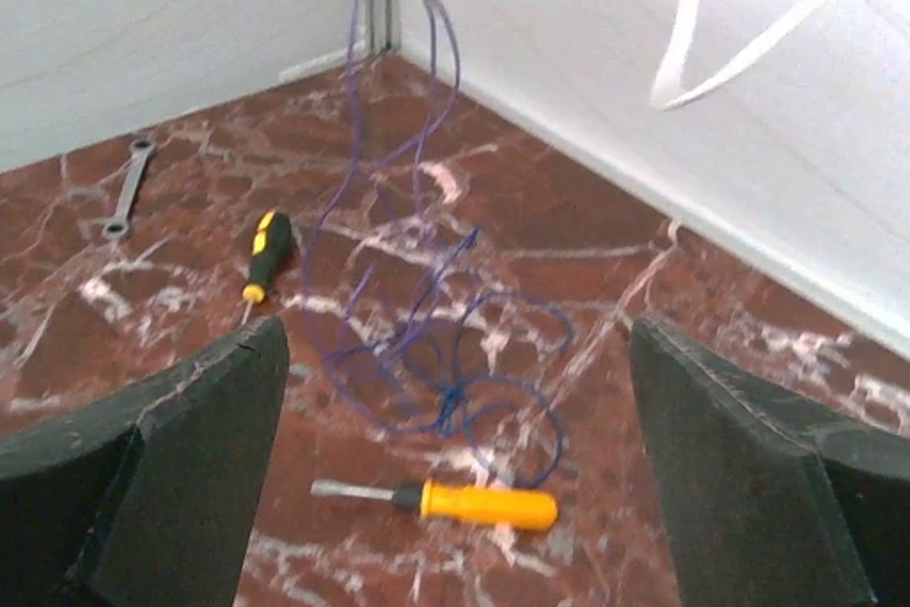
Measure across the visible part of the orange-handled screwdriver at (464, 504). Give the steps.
Real size ≈ 13.6 cm
Opposite edges: (311, 491), (558, 513)
Apparent size = √((558 - 311)² + (513 - 491)²) = 248 px
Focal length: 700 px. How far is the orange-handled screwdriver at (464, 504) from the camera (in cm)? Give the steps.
Depth = focal length × real size / apparent size = 700 × 13.6 / 248 = 38.4 cm
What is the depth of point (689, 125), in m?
0.583
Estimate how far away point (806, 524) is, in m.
0.077
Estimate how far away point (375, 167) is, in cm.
63.0
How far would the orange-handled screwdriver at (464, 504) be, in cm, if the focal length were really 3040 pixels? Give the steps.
Depth = focal length × real size / apparent size = 3040 × 13.6 / 248 = 166.7 cm
